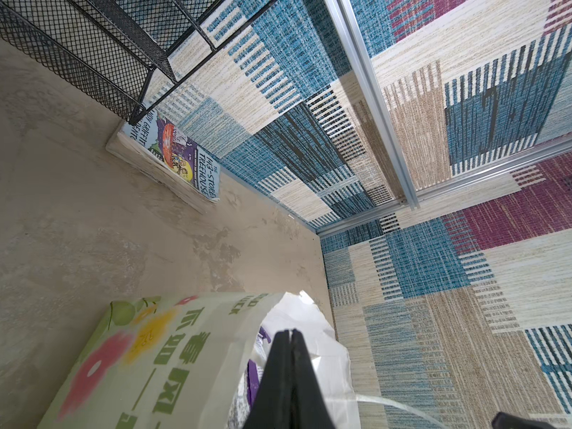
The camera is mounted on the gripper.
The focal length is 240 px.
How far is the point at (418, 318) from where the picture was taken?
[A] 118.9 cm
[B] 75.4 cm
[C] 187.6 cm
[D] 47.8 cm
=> B
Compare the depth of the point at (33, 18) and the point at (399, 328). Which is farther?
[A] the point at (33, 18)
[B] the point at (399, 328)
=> B
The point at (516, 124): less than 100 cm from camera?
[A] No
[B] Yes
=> B
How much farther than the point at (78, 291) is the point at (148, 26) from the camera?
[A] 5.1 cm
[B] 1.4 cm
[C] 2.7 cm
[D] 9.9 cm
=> A
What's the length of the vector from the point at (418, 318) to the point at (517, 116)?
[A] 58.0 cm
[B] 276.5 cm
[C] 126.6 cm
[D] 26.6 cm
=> A
